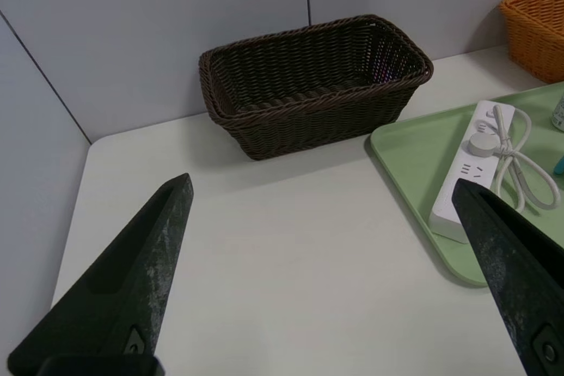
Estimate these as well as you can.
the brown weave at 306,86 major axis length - 29.2 centimetres
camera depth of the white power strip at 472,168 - 41.0 centimetres
